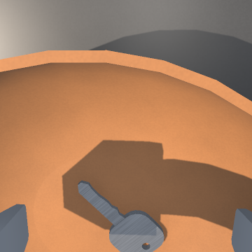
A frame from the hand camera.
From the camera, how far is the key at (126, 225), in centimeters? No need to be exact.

14 cm

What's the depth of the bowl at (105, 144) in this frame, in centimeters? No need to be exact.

13 cm

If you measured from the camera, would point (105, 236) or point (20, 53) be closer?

point (20, 53)

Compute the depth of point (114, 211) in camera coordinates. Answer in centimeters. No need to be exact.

14 cm

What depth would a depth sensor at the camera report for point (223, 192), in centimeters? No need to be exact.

13 cm

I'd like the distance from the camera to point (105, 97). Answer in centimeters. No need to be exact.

11 cm

